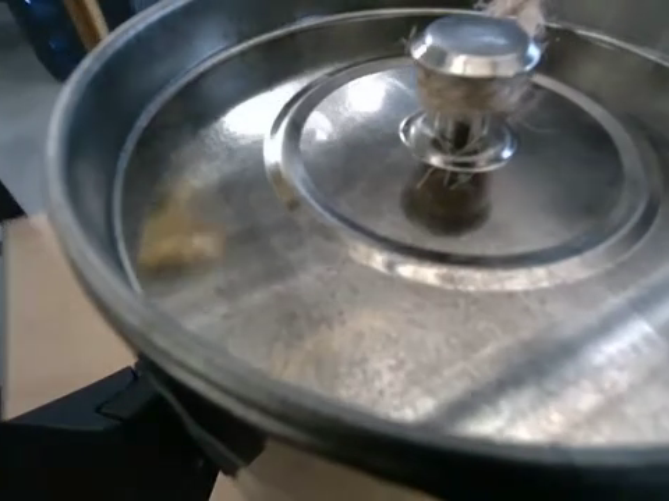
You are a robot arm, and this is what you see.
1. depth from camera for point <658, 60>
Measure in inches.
6.3
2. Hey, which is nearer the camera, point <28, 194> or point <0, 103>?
point <28, 194>
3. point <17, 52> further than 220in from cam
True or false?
false
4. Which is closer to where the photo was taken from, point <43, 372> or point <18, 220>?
point <43, 372>
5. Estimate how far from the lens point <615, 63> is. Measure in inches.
6.5
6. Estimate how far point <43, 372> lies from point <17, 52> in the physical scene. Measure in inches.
120.2
